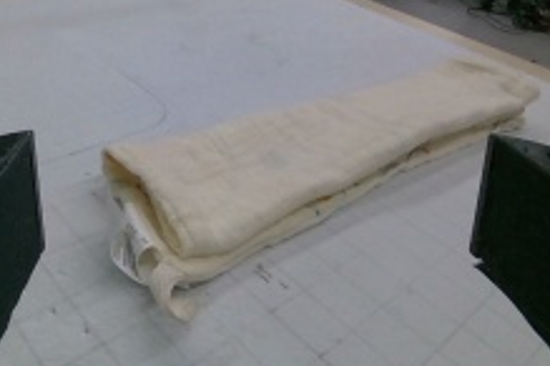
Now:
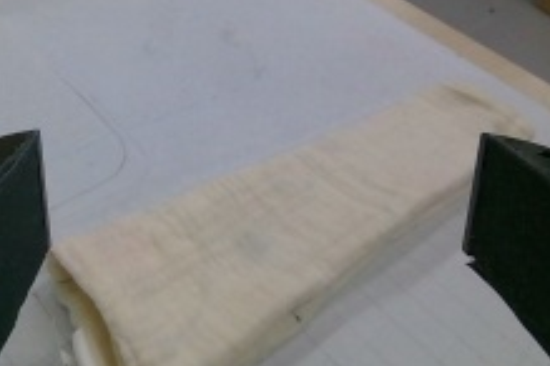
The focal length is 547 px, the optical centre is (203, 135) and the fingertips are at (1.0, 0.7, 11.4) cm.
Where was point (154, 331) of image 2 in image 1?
[191, 201]
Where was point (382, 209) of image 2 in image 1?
[390, 133]
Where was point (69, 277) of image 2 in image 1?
[120, 167]
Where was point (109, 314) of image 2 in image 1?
[152, 184]
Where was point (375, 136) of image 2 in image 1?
[385, 93]
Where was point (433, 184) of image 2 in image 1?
[437, 118]
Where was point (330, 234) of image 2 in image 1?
[343, 150]
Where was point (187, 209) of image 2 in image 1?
[217, 134]
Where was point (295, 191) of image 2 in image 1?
[312, 125]
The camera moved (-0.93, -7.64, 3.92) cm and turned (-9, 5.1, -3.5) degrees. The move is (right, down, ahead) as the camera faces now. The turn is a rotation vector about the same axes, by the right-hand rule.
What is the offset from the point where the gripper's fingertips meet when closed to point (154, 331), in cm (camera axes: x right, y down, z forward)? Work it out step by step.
Same point in image 1: (191, 201)
Lens distortion: small
Corrected for the turn = (191, 201) rotated by (9, -5.1, 3.5) degrees = (141, 113)
Shift in y = 113 - 331 = -218 px
Pixels from centre = 113 - 135 = -22 px
Depth = (focal length · move down - pixels from centre · move ahead) / shift = (547 · (-7.64) - (-22) · 3.92) / (-218) = (-4179.08 - (-86.24)) / (-218) = -4092.84 / (-218) = 18.8 cm
Right of the camera = (x - centre x) · depth / focal length = (154 - 203) · 18.8 / 547 = -1.7 cm
Down from the camera = (y - centre y) · depth / focal length = (331 - 135) · 18.8 / 547 = 6.7 cm
Offset = (right, down, depth) - fingertips = (-1.7, 6.7, 18.8) - (1.0, 0.7, 11.4) = (-2.7, 6.0, 7.4) cm
Between the fingers? no
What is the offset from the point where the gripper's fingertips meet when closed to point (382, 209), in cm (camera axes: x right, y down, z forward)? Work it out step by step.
Same point in image 1: (390, 133)
Lens distortion: small
Corrected for the turn = (390, 133) rotated by (9, -5.1, 3.5) degrees = (341, 57)
Shift in y = 57 - 209 = -152 px
Pixels from centre = 57 - 135 = -78 px
Depth = (focal length · move down - pixels from centre · move ahead) / shift = (547 · (-7.64) - (-78) · 3.92) / (-152) = (-4179.08 - (-305.76)) / (-152) = -3873.32 / (-152) = 25.5 cm
Right of the camera = (x - centre x) · depth / focal length = (382 - 203) · 25.5 / 547 = 8.3 cm
Down from the camera = (y - centre y) · depth / focal length = (209 - 135) · 25.5 / 547 = 3.4 cm
Offset = (right, down, depth) - fingertips = (8.3, 3.4, 25.5) - (1.0, 0.7, 11.4) = (7.3, 2.7, 14.1) cm
Between the fingers? no
